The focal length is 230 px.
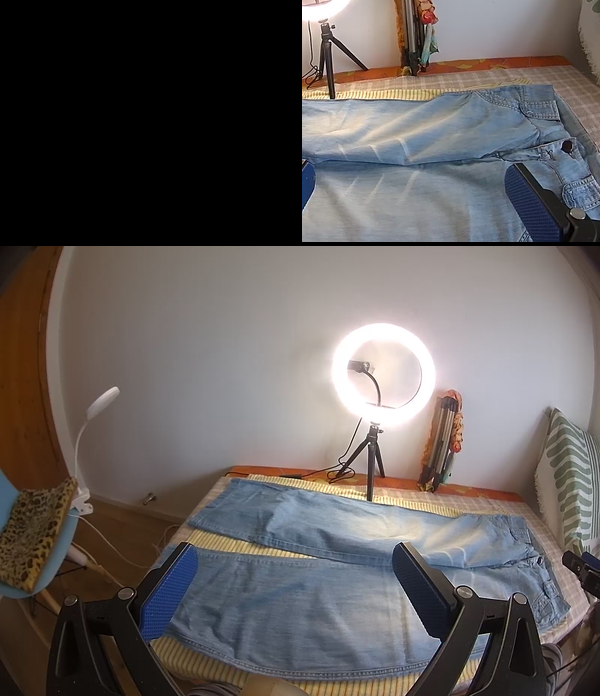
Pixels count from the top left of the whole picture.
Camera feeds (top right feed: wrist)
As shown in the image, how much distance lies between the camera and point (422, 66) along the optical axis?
26.06 inches

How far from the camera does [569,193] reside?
32.6cm

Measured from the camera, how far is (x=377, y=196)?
340 millimetres

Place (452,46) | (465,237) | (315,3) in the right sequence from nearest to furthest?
(465,237)
(315,3)
(452,46)

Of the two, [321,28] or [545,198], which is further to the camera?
[321,28]

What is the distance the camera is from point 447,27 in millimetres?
674

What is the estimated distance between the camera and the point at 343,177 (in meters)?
0.359

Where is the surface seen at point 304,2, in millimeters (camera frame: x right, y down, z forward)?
(-401, -334, 493)

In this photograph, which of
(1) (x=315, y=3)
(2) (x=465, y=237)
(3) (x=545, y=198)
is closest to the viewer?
(3) (x=545, y=198)

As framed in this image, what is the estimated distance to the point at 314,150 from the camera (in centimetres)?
39.0

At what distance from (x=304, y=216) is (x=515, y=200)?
1.082ft

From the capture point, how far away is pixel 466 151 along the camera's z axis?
400mm

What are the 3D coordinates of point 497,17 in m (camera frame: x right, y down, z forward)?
(0.161, -0.322, 0.679)

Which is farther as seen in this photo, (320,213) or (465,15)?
(465,15)

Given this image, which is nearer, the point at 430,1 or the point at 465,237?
the point at 465,237

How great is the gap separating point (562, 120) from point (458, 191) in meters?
0.320

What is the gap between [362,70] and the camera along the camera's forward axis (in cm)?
70.3

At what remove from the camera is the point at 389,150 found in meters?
0.409

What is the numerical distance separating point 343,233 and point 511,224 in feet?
0.790

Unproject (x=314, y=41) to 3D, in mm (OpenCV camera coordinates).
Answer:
(-418, -245, 596)

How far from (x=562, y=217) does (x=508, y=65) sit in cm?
69.8

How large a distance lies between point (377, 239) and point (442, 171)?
0.154m

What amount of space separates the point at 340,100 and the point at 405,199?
337mm
